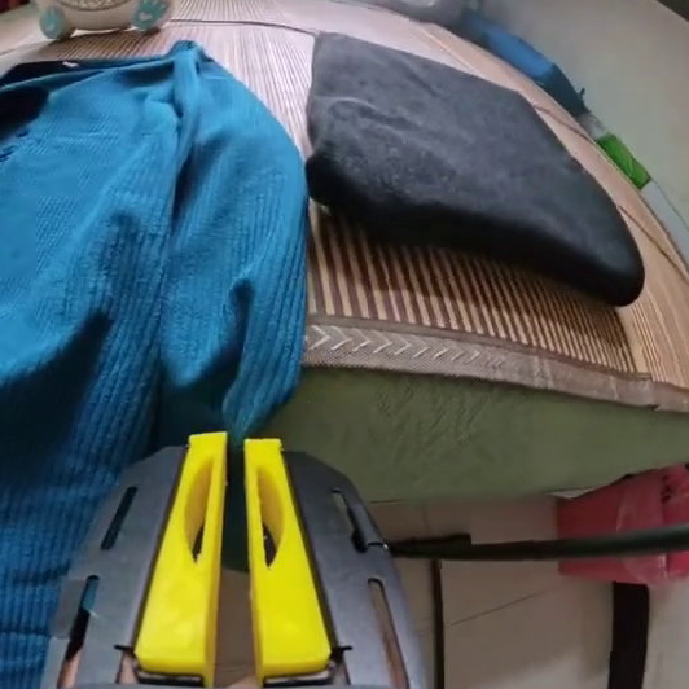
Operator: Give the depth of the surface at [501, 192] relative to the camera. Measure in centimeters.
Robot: approx. 26.7 centimeters
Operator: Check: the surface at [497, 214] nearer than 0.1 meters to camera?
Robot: no
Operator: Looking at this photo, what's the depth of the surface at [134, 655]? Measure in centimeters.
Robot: approx. 4.0 centimeters
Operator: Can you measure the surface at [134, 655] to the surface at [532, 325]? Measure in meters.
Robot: approx. 0.288 meters
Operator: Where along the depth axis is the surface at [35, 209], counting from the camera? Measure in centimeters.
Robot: approx. 19.1 centimeters
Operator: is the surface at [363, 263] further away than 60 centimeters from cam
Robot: no
